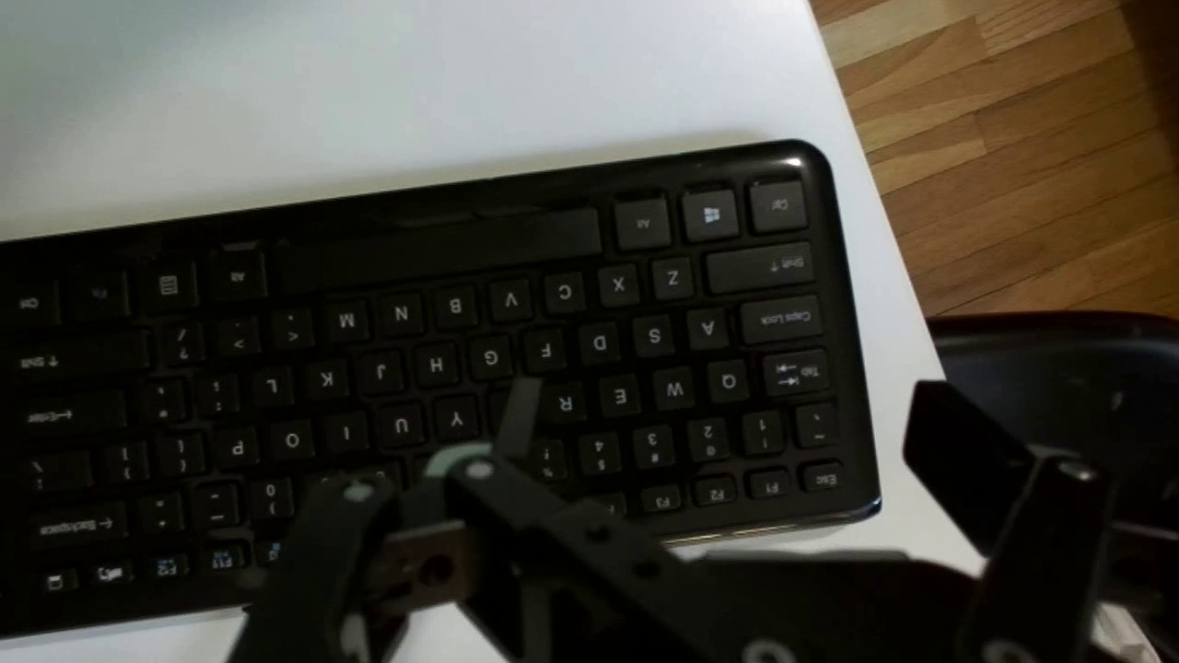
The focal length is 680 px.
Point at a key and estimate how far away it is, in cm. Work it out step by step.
Position in the image: (79, 412)
Opposite edges: (19, 421), (125, 408)
Span in the image = √((125 - 19)² + (421 - 408)²) = 107 px
Real span ≈ 3.7 cm
Distance from the camera = focal length · real span / span in the image = 680 · 3.7 / 107 = 23.5 cm
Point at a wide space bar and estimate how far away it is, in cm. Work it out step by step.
Position in the image: (554, 236)
Opposite edges: (277, 271), (599, 230)
Span in the image = √((599 - 277)² + (271 - 230)²) = 325 px
Real span ≈ 11.3 cm
Distance from the camera = focal length · real span / span in the image = 680 · 11.3 / 325 = 23.6 cm
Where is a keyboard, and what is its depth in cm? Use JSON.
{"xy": [255, 351], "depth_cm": 23.3}
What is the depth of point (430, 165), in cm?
24.9
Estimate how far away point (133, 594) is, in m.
0.235
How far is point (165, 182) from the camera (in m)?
0.248
